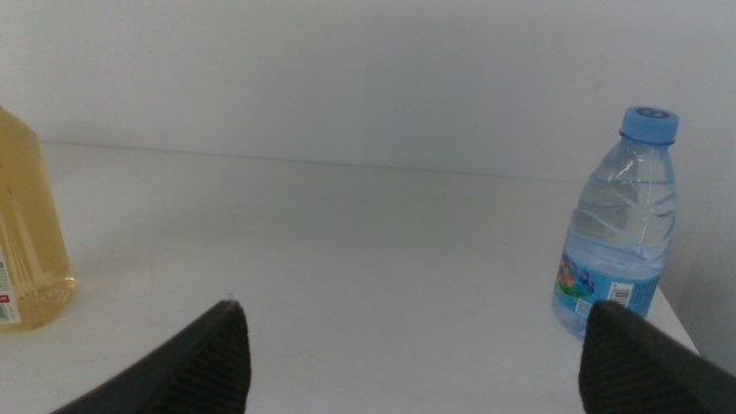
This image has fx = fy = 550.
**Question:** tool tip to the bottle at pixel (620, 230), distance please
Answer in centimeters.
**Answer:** 27.9 cm

